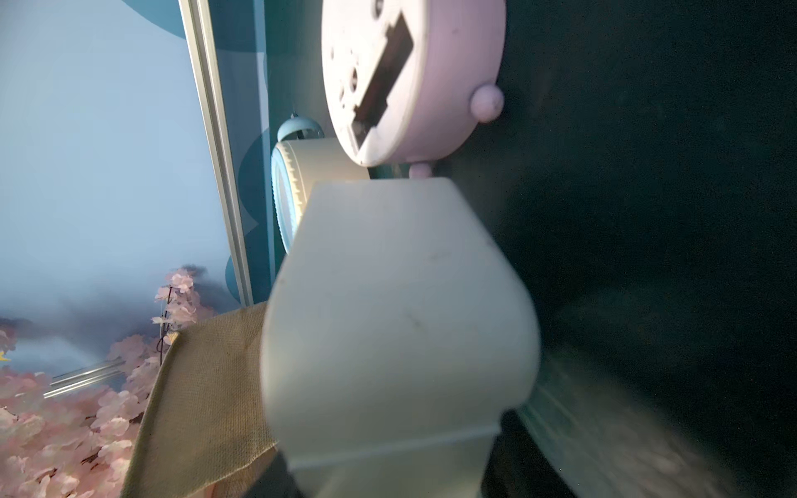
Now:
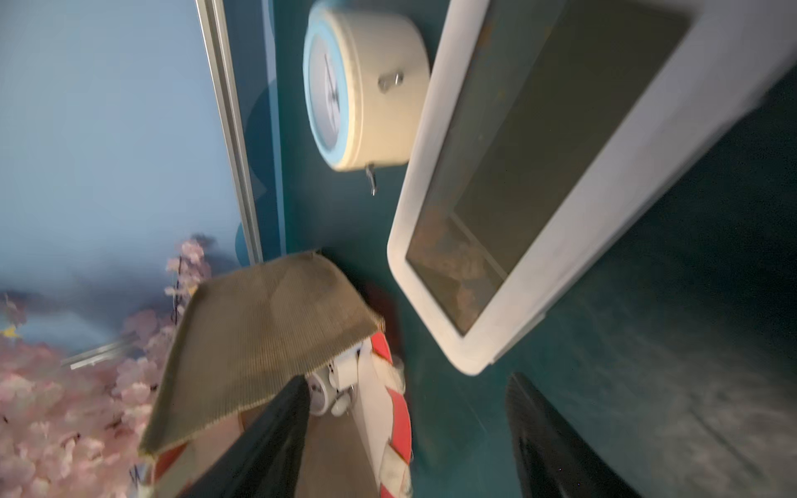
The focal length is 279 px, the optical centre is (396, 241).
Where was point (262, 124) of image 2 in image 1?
[253, 167]
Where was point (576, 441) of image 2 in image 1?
on the gripper
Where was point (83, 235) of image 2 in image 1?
[75, 267]
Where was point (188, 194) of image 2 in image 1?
[180, 228]
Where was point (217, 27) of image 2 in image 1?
[210, 87]
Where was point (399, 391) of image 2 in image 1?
hidden
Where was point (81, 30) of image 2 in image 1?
[83, 89]
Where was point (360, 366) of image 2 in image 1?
hidden
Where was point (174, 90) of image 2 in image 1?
[169, 137]
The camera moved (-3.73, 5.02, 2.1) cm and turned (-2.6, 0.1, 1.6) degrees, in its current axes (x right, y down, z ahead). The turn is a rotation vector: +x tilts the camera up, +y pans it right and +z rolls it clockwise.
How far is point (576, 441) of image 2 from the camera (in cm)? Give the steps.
Match in image 1: it moves with the camera, so can't triangulate
Depth by eye ≈ 6.7 cm
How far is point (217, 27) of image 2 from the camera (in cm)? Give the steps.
Match in image 1: (210, 87)
Lens distortion: small, but non-square pixels can throw off triangulation
Depth by eye ≈ 38.2 cm
